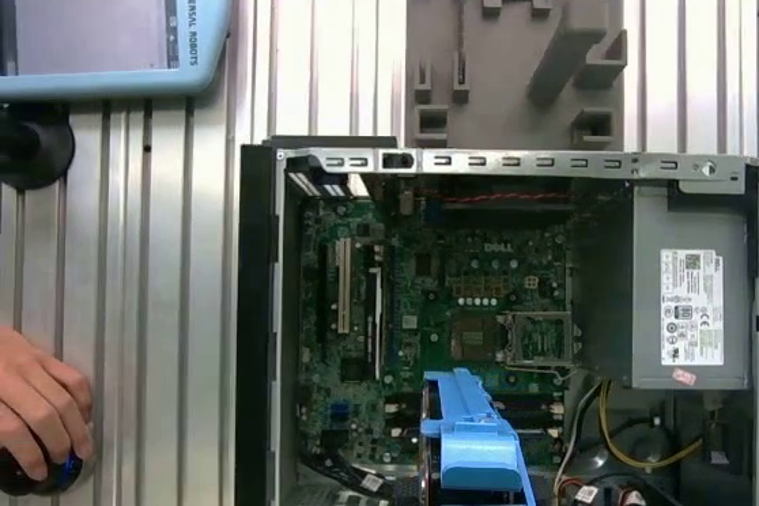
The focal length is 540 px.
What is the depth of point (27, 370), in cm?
46.6
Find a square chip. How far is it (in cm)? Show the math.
Pixel: (476, 342)
Endpoints: (450, 336), (501, 336)
Size in the image = 501 - 450 = 51 px
True size ≈ 4.6 cm
Depth = focal length * true size / size in the image = 540 * 4.6 / 51 = 48.7 cm
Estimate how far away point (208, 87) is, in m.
0.52
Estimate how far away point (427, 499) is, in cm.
12.5
